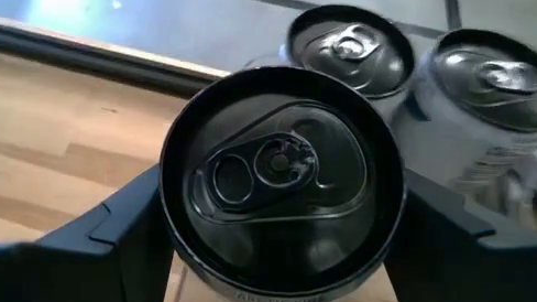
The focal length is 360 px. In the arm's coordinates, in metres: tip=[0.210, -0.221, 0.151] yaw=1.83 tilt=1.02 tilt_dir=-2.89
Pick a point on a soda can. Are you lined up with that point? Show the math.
Soda can: pixel (280, 180)
Where the gripper would land if it went straight down: (274, 170)
Gap right in the image ~ -0.002 m
Gap up in the image ~ -0.014 m
Image right, in the arm's axes = (cos(yaw), sin(yaw)) = (cos(1.83), sin(1.83)) = (-0.256, 0.967)
Image up, in the arm's axes = (-sin(yaw), cos(yaw)) = (-0.967, -0.256)
Move = gap right * image right + gap up * image up = -0.002 * (-0.256, 0.967) + (-0.014) * (-0.967, -0.256) = (0.014, 0.002) m
New position = tip + move = (0.210, -0.221) + (0.014, 0.002) = (0.224, -0.219) m
Length of the move = sqrt(0.014**2 + 0.002**2) = 0.014 m
Lined up (within 0.02 m)? 0.014 < 0.02, so yes
